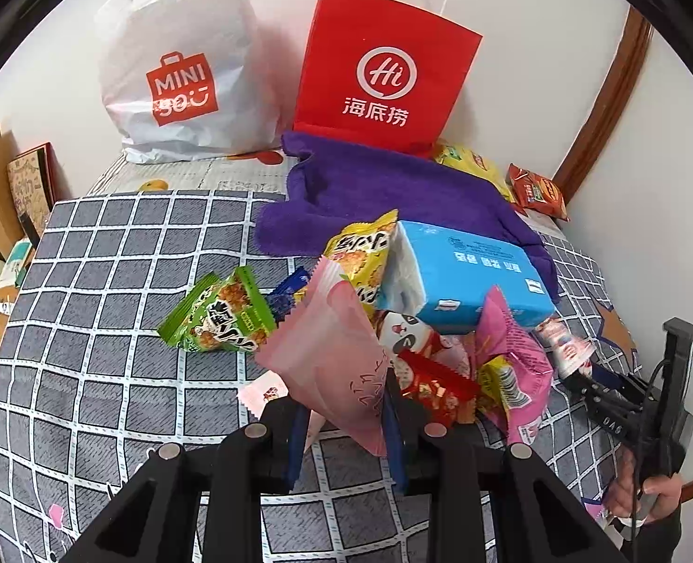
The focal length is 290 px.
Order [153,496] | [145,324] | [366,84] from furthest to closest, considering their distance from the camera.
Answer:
[366,84] > [145,324] > [153,496]

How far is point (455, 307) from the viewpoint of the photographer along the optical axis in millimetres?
198

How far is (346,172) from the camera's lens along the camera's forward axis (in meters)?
0.387

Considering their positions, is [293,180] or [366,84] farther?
[366,84]

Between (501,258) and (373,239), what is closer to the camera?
(373,239)

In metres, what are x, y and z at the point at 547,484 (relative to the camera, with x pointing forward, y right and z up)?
(0.043, 0.049, -0.048)

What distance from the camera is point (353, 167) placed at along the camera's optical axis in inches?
15.50

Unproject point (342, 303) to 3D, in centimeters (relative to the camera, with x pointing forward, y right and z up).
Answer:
(9.7, -0.1, -0.7)

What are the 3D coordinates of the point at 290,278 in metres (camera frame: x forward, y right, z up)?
(0.226, -0.044, 0.002)

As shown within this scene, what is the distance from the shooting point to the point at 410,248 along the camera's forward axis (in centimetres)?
21.9

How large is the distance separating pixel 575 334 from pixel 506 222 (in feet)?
0.655

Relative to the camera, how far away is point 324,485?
0.138 metres

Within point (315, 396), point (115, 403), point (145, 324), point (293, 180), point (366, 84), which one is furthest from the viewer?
point (366, 84)

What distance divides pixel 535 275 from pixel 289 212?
0.243 metres

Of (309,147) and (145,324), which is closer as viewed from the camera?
(145,324)

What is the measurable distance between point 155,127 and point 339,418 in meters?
0.409

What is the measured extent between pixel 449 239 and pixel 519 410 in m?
0.148

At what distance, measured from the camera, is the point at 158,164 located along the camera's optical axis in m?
0.332

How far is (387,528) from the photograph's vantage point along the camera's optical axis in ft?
0.413

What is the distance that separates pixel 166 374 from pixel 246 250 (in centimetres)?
13.3

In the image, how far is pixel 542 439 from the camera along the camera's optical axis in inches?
7.18

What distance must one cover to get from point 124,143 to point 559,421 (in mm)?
648

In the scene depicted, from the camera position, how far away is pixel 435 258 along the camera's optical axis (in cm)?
21.4
